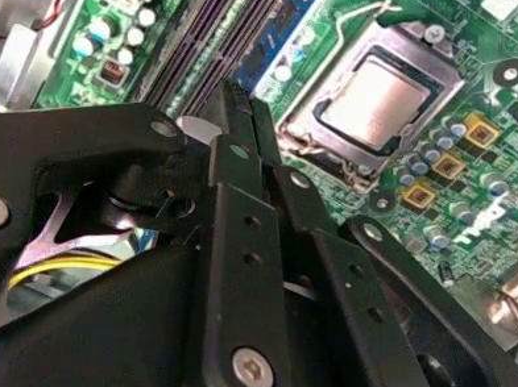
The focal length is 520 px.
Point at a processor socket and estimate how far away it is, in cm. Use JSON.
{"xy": [384, 88], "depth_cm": 20.2}
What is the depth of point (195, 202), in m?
0.112
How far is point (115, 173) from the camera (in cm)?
10.9
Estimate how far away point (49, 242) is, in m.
0.101
